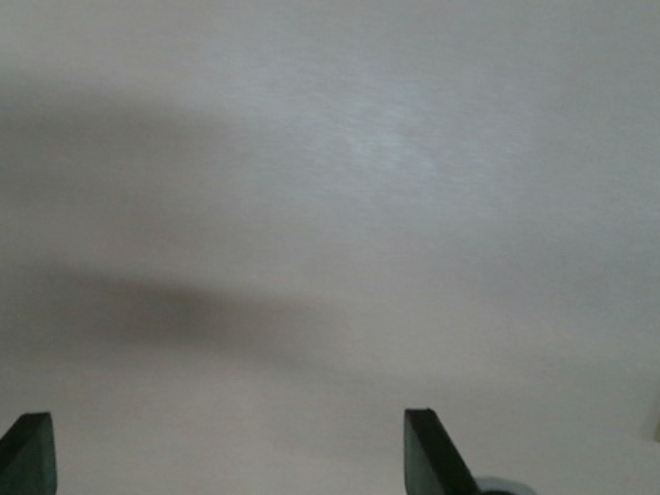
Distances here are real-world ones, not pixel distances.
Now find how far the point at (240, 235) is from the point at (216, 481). 10.8 centimeters
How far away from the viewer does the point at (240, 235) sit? 23.9 centimeters
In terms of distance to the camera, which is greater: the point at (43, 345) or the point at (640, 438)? The point at (640, 438)
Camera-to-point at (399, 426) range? 27.0 centimeters
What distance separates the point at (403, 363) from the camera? 26.4 centimeters
